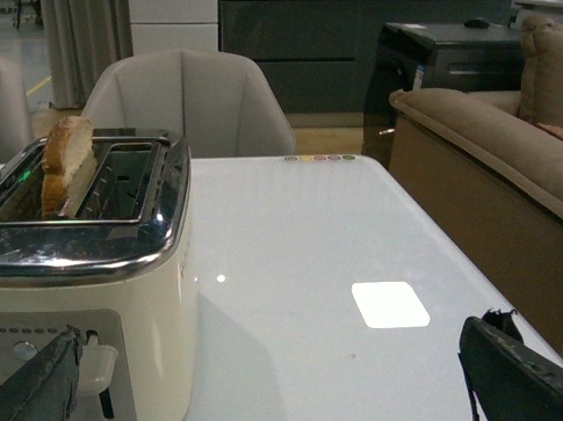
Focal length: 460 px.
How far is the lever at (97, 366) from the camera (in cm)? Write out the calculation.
Real size ≈ 2.8 cm
Opposite edges: (92, 395), (101, 345)
Size in the image = √((101 - 92)² + (395 - 345)²) = 51 px
Distance = focal length · real size / size in the image = 460 · 2.8 / 51 = 25.3 cm
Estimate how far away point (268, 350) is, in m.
0.453
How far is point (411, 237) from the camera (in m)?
0.632
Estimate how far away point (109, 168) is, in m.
0.409
